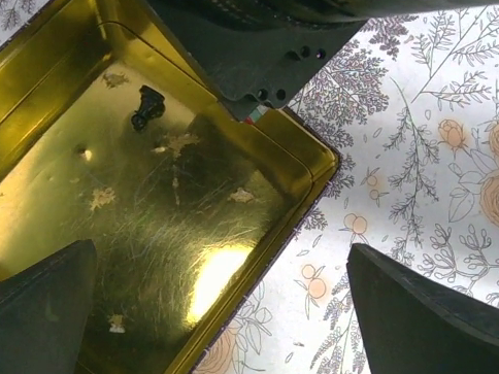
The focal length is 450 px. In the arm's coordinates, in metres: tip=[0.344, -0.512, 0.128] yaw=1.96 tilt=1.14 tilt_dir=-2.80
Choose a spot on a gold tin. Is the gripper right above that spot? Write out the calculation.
Gold tin: pixel (29, 172)
Going straight down, the gripper lands at: (205, 278)
Error right in the picture ≈ -0.103 m
Error up in the picture ≈ 0.059 m
Picture right, in the arm's axes = (cos(yaw), sin(yaw)) = (cos(1.96), sin(1.96)) = (-0.379, 0.925)
Picture up, in the arm's axes = (-sin(yaw), cos(yaw)) = (-0.925, -0.379)
Move = error right * picture right + error up * picture up = -0.103 * (-0.379, 0.925) + 0.059 * (-0.925, -0.379) = (-0.016, -0.118) m
New position = tip + move = (0.344, -0.512) + (-0.016, -0.118) = (0.328, -0.630) m
Distance to move = sqrt((-0.016)^2 + (-0.118)^2) = 0.119 m
Lined up (within 0.02 m)? 0.119 >= 0.02, so no
